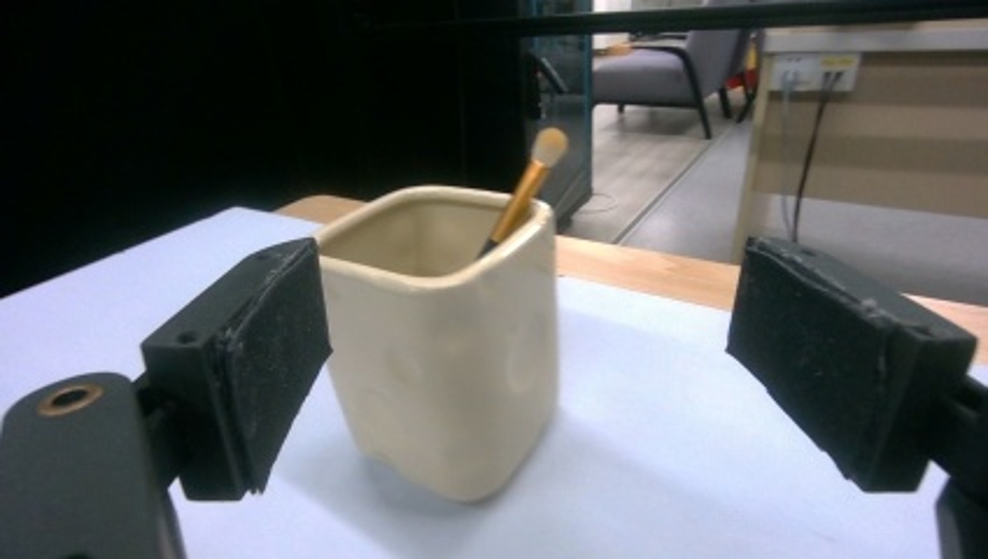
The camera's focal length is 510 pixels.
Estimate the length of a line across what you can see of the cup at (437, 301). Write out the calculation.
True size: about 13.3 cm
Endpoints: (433, 186), (444, 493)
Size in pixels = sqrt((444 - 433)^2 + (493 - 186)^2) = 307 px
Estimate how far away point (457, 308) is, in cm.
15.8
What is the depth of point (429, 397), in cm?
17.5
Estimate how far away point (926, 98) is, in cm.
110.4
